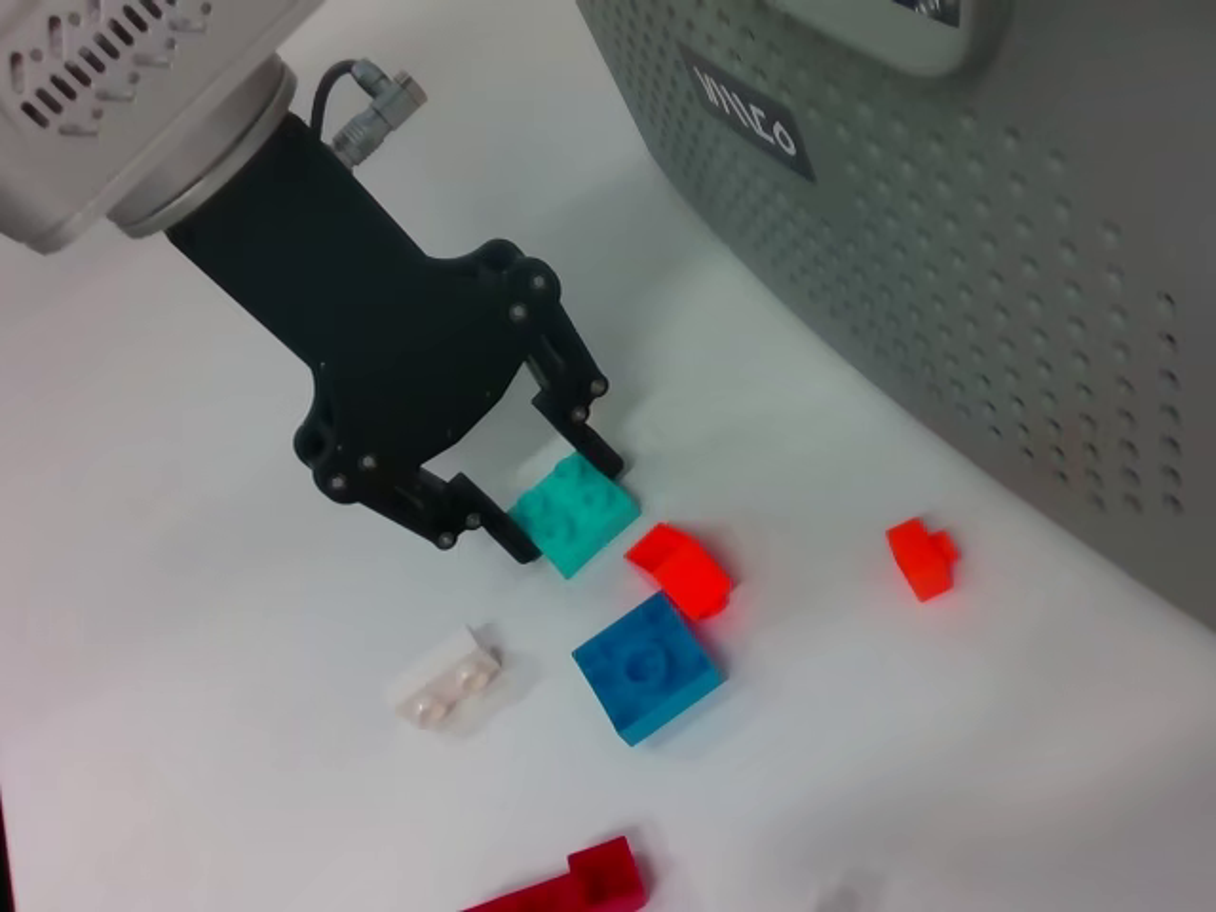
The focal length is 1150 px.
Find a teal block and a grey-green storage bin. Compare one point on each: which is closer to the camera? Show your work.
Teal block: pixel (580, 515), depth ≈ 36.0 cm
Grey-green storage bin: pixel (990, 249), depth ≈ 22.6 cm
Compare the depths: 22.6 < 36.0
Answer: grey-green storage bin
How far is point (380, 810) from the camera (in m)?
0.340
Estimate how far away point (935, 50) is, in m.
0.188
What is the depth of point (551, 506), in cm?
36.6
